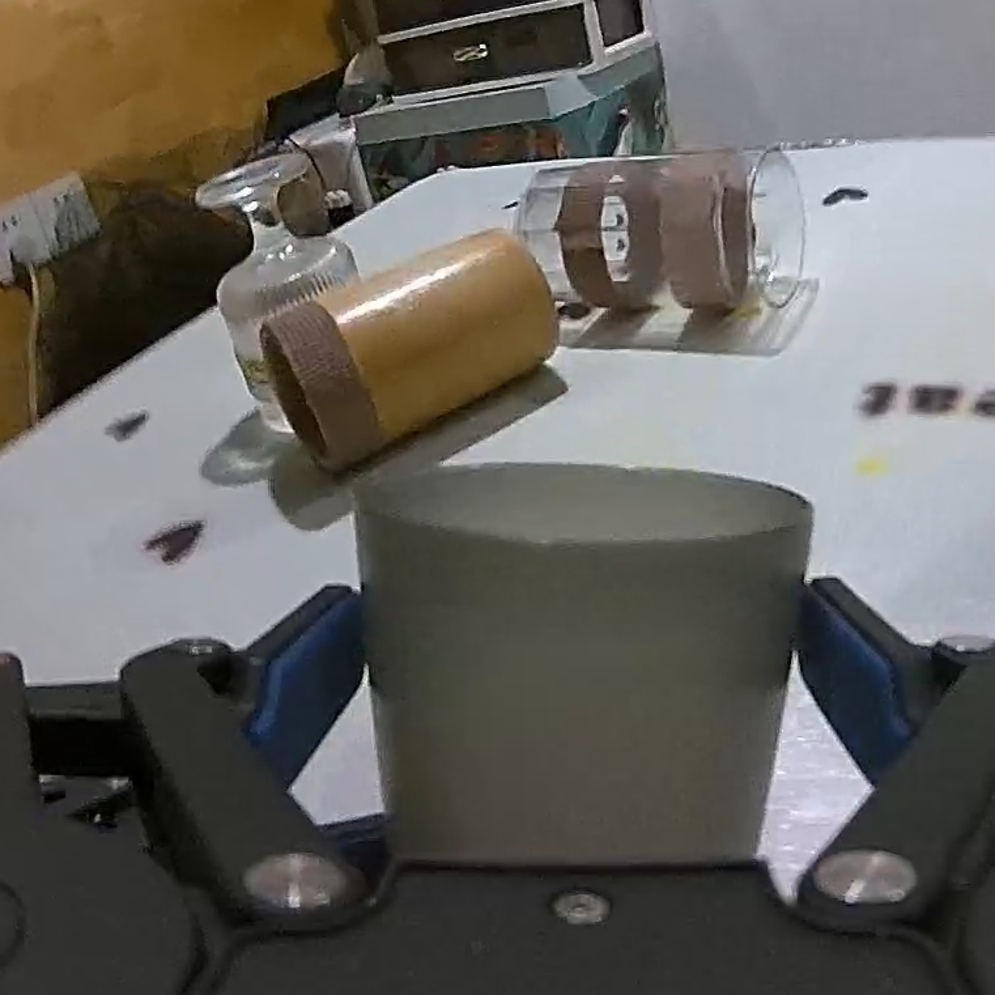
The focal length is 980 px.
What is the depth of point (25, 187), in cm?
106.5
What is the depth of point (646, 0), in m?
1.318
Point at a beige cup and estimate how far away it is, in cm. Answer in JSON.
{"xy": [578, 641], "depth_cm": 10.6}
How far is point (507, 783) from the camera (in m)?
0.110
